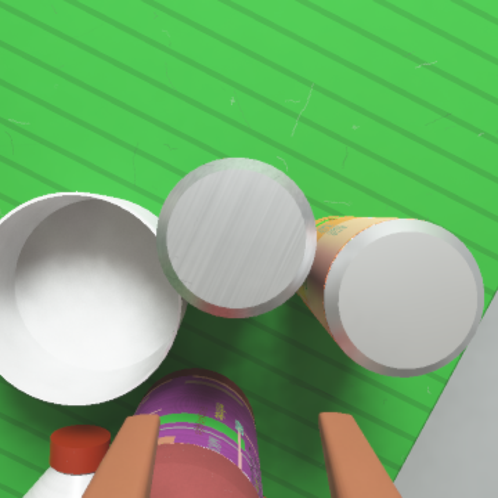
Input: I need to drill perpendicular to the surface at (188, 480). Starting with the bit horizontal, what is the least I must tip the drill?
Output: Approx. 32 deg
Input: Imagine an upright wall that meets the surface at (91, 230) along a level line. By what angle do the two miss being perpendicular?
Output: Approx. 0 deg
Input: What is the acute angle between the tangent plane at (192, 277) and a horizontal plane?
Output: Approx. 0 deg
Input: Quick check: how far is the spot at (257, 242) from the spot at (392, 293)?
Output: Approx. 4.6 cm
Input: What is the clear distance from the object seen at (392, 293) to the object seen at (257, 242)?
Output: Approx. 0.6 cm
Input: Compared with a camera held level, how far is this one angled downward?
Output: Approx. 86 deg
